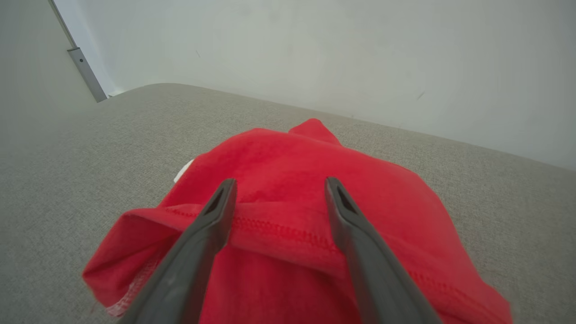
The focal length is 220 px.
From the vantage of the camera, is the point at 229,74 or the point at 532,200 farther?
the point at 229,74

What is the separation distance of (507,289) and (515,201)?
94mm

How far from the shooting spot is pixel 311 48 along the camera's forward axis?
1.471 ft

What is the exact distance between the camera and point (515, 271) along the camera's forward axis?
0.137m

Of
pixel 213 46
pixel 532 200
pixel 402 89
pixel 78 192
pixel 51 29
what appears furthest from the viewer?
pixel 51 29

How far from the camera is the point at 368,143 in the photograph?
0.268 m

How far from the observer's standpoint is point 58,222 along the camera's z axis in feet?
0.648

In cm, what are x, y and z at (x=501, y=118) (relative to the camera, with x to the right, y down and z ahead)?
(36.1, -10.3, 35.8)

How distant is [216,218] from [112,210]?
17.7 centimetres

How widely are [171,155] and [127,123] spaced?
0.475ft

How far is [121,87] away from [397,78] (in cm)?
97.5

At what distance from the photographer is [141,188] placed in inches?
8.55

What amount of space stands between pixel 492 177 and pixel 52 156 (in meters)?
0.521

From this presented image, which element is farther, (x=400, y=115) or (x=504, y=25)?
(x=400, y=115)

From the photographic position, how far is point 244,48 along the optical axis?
0.520 m

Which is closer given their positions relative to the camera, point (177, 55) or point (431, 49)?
point (431, 49)

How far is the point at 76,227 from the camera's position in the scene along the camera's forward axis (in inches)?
7.54

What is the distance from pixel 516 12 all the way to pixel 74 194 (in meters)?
0.596

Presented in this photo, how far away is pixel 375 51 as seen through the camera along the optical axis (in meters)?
0.397

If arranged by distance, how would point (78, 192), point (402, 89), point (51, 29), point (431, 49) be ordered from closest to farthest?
point (78, 192) < point (431, 49) < point (402, 89) < point (51, 29)

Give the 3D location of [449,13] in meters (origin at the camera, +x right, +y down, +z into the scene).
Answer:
(0.244, -0.251, 0.319)

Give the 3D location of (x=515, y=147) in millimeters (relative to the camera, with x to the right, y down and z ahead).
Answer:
(399, -56, 369)

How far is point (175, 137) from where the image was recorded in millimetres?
285
